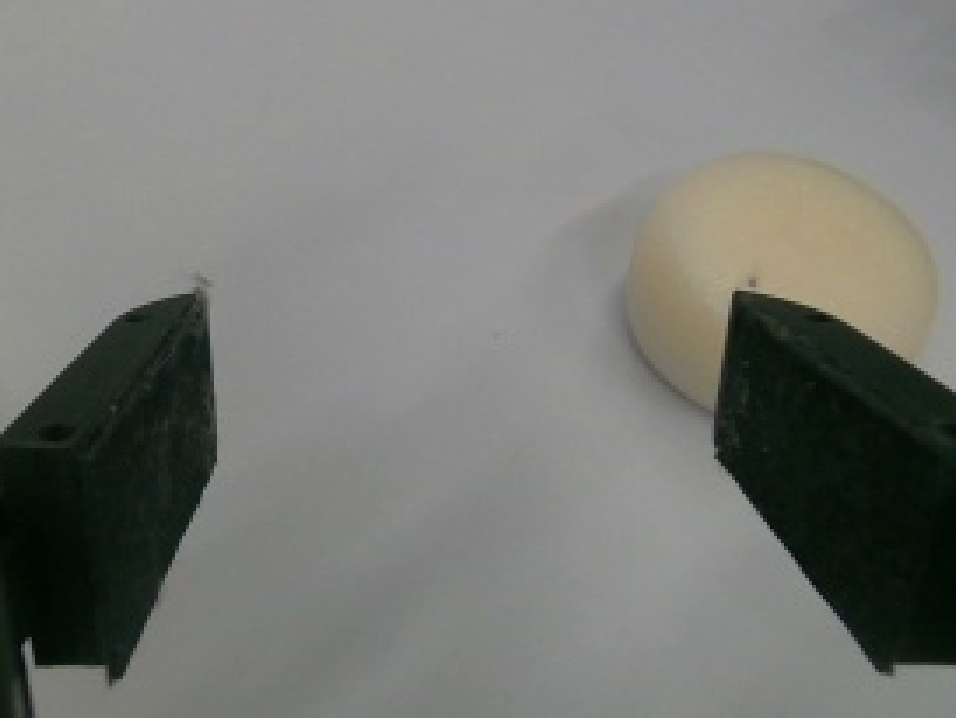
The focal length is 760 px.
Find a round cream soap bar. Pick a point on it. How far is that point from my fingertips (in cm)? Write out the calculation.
Where the fingertips would meet: at (453, 348), depth ≈ 11.4 cm
Round cream soap bar: at (772, 225), depth ≈ 17.5 cm
Forward = object depth - fingertip depth = 17.5 - 11.4 = 6.1 cm
Right of the fingertips ≈ 7.9 cm
Down from the fingertips ≈ -2.4 cm
Straight-line distance = sqrt(forward^2 + right^2 + down^2) = sqrt(6.1^2 + 7.9^2 + (-2.4)^2) = 10.3 cm
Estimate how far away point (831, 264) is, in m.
0.17
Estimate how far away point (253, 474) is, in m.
0.17
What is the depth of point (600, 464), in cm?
17.8
